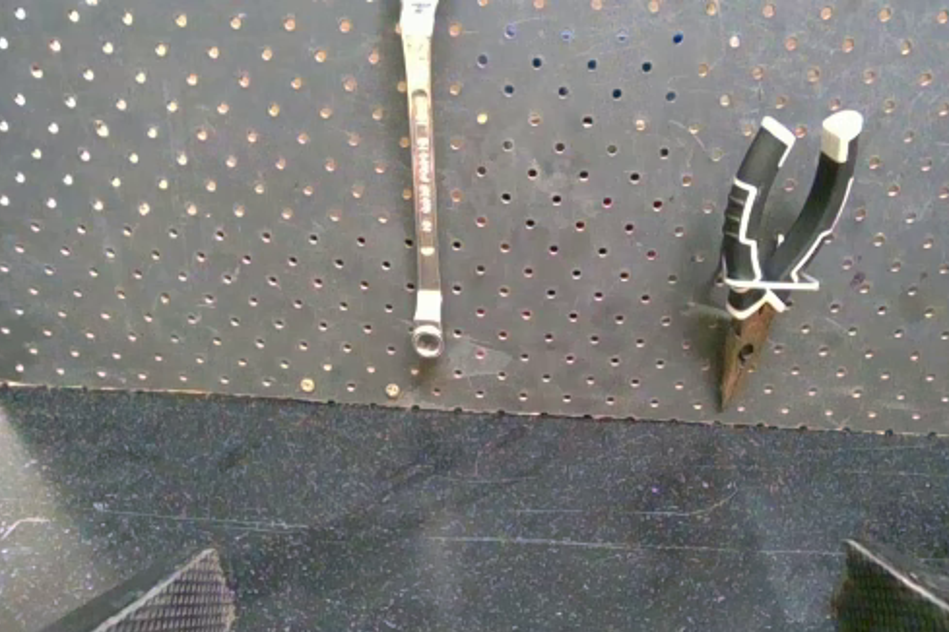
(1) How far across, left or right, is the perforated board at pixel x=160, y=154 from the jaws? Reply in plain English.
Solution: Probably 20.0 cm to the left.
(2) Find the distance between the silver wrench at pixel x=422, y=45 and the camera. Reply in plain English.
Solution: Roughly 27.1 cm from the viewpoint.
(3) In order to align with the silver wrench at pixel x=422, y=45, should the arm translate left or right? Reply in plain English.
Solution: It's left for the silver wrench at pixel x=422, y=45.
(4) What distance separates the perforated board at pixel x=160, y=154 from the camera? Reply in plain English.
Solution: The camera is 32.3 cm from the perforated board at pixel x=160, y=154.
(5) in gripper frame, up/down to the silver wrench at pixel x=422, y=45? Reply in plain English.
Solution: Go 7.1 cm up.
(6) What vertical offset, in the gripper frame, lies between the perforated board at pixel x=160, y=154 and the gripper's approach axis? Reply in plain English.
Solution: Approximately 2.1 cm up.
